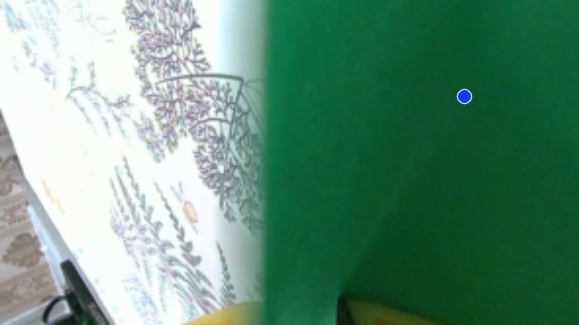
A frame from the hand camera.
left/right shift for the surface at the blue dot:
20 mm to the right
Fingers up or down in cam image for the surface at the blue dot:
Up
